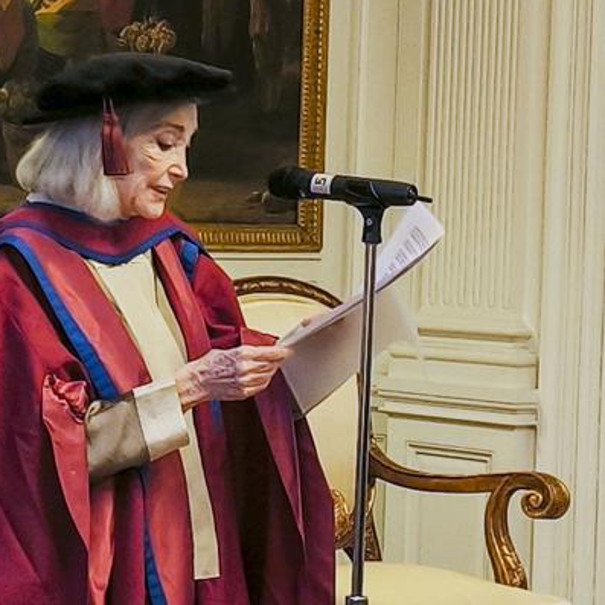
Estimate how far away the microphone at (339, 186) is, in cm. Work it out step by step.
Opposite edges: (266, 182), (431, 198)
Physical size parallel to the image plane ≈ 30.7 cm
Apparent size = √((431 - 266)² + (198 - 182)²) = 166 px
Focal length ≈ 2970 px
Distance from the camera = focal length · physical size / apparent size = 2970 · 30.7 / 166 = 549.3 cm
